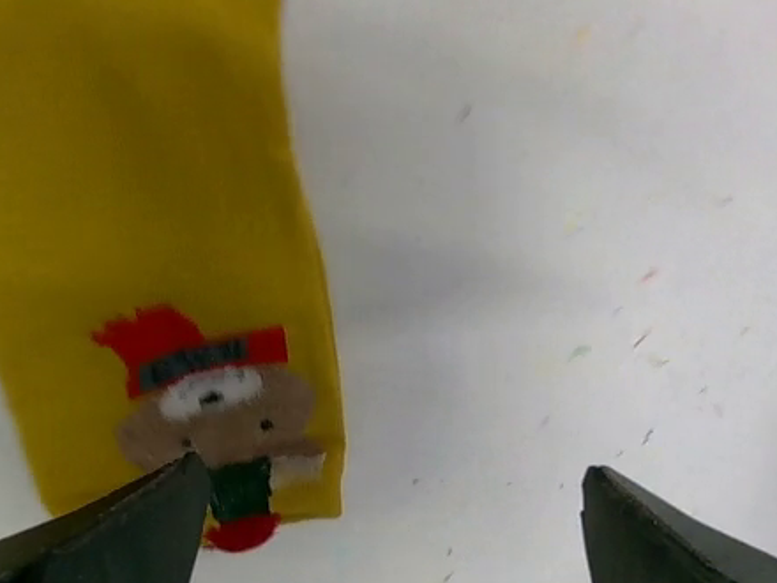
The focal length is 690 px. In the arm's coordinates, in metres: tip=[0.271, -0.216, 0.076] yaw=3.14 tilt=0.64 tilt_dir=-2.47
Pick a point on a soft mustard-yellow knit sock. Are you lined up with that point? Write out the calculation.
Soft mustard-yellow knit sock: at (101, 103)
Where the gripper would land if lowered vertically: (291, 366)
Error right in the picture ≈ -0.036 m
Error up in the picture ≈ 0.071 m
Picture right, in the arm's axes = (cos(yaw), sin(yaw)) = (cos(3.14), sin(3.14)) = (-1.000, 0.002)
Picture up, in the arm's axes = (-sin(yaw), cos(yaw)) = (-0.002, -1.000)
Move = error right × picture right + error up × picture up = -0.036 × (-1.000, 0.002) + 0.071 × (-0.002, -1.000) = (0.036, -0.071) m
Target = tip + move = (0.271, -0.216) + (0.036, -0.071) = (0.307, -0.287) m
Length of the move = √(0.036² + (-0.071)²) = 0.080 m
Lined up (within 0.02 m)? 0.080 ≥ 0.02, so no
